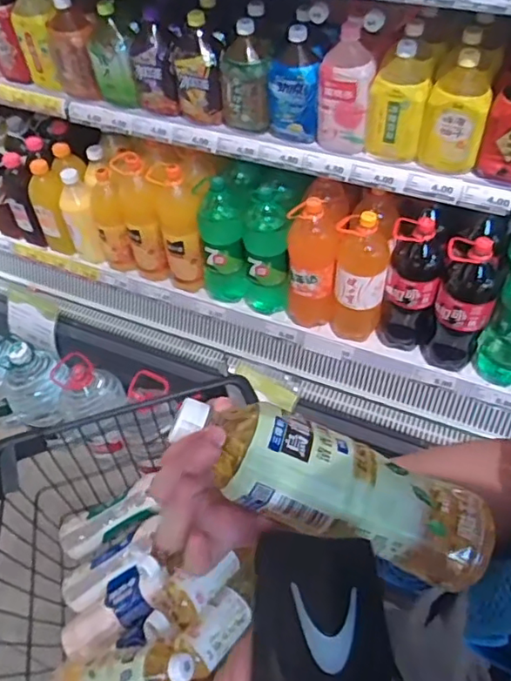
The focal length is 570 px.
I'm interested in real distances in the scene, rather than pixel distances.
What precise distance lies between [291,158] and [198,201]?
23.3 cm

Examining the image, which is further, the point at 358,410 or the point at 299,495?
the point at 358,410

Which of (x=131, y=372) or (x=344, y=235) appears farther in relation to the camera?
(x=131, y=372)

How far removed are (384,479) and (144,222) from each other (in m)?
1.001

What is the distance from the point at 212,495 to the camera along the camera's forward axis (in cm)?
36.4

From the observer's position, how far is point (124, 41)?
1.024m

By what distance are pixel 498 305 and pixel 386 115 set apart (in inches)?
15.22

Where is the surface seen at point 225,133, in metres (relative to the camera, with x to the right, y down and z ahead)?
(-0.057, -0.401, 1.076)

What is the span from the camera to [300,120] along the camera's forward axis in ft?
3.243

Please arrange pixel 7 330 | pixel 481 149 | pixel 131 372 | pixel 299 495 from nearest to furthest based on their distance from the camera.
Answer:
pixel 299 495
pixel 481 149
pixel 131 372
pixel 7 330

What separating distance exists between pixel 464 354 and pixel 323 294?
0.301m

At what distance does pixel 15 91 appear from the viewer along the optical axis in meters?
1.199

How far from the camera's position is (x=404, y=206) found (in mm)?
1067

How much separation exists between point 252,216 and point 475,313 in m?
0.474

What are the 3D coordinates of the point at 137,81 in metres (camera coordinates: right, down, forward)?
(-0.231, -0.506, 1.078)

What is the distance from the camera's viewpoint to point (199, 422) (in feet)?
1.143

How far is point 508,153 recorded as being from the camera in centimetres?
85.9

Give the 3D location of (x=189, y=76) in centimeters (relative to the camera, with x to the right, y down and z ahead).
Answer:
(-12.0, -48.1, 100.4)

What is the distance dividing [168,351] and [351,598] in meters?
1.120

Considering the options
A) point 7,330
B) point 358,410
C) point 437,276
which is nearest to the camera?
point 437,276

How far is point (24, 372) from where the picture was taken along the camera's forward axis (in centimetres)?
141.9

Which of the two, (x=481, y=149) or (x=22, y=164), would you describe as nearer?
(x=481, y=149)

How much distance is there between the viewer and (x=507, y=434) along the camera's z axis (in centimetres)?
114.7
